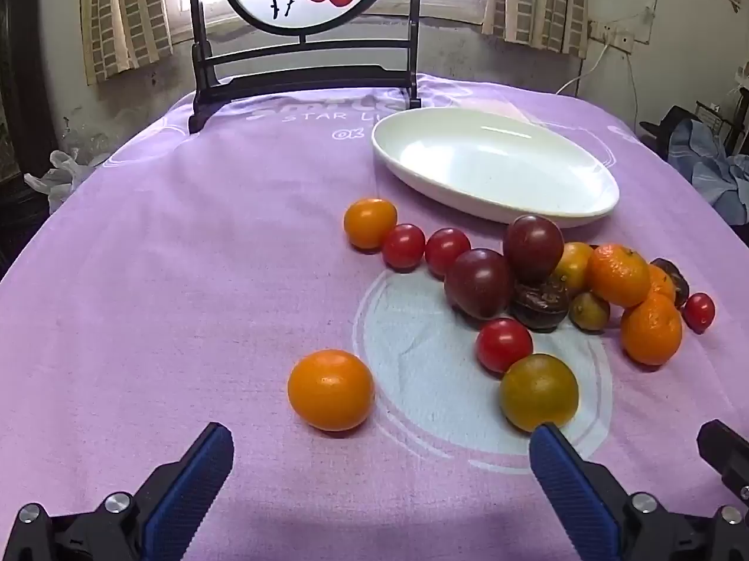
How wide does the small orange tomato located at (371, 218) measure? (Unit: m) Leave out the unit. 0.032
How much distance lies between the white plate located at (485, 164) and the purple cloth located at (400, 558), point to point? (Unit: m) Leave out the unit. 0.359
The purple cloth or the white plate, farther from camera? white plate
